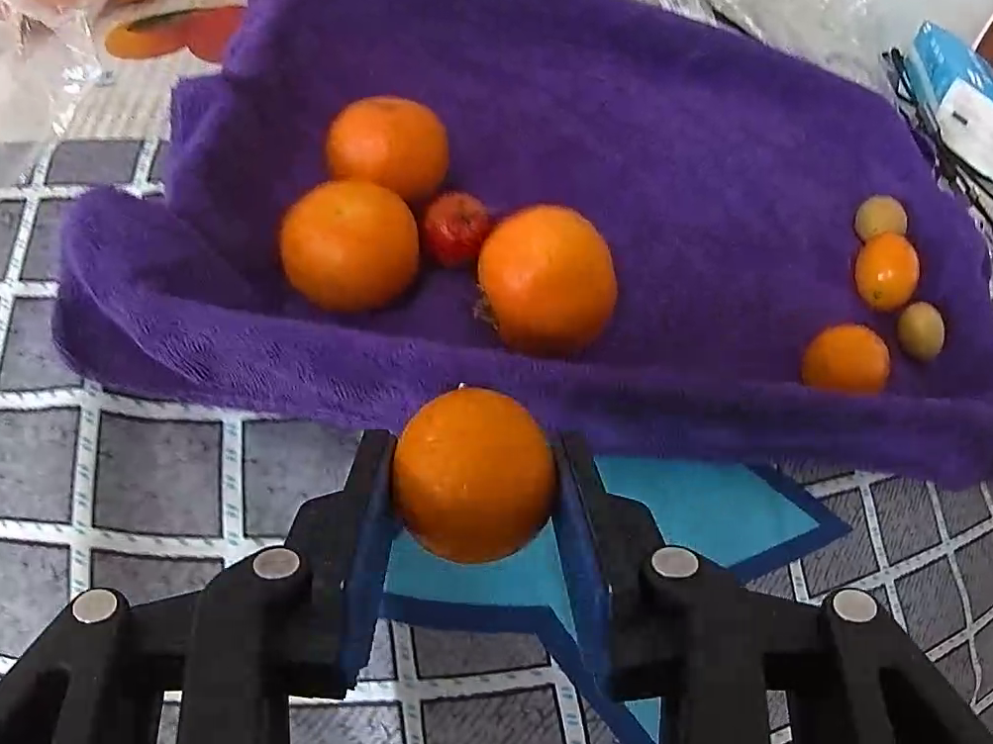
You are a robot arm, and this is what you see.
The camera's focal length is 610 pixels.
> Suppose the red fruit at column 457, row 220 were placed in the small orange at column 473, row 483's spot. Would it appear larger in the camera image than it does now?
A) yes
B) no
A) yes
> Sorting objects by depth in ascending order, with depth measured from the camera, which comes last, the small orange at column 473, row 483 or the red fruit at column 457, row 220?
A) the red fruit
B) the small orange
A) the red fruit
